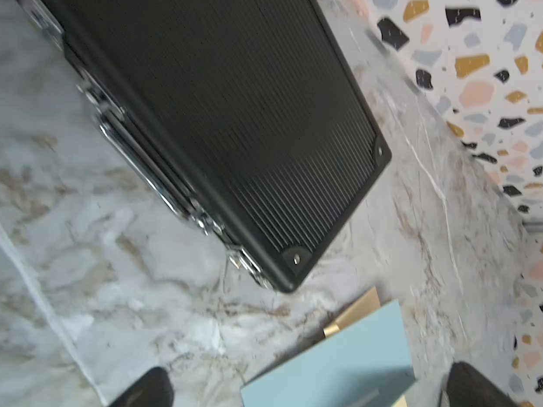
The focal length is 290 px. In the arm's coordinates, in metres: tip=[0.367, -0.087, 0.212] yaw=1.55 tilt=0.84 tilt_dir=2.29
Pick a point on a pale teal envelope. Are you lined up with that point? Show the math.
Pale teal envelope: at (322, 399)
Where the gripper would land if lowered vertically: (162, 289)
Gap right in the picture ≈ 0.176 m
Gap up in the picture ≈ -0.141 m
Picture right, in the arm's axes = (cos(yaw), sin(yaw)) = (cos(1.55), sin(1.55)) = (0.021, 1.000)
Picture up, in the arm's axes = (-sin(yaw), cos(yaw)) = (-1.000, 0.021)
Move = gap right × picture right + gap up × picture up = 0.176 × (0.021, 1.000) + (-0.141) × (-1.000, 0.021) = (0.145, 0.173) m
Goal = tip + move = (0.367, -0.087) + (0.145, 0.173) = (0.512, 0.086) m
Distance to move = √(0.145² + 0.173²) = 0.226 m
Lined up (within 0.02 m)? 0.226 ≥ 0.02, so no
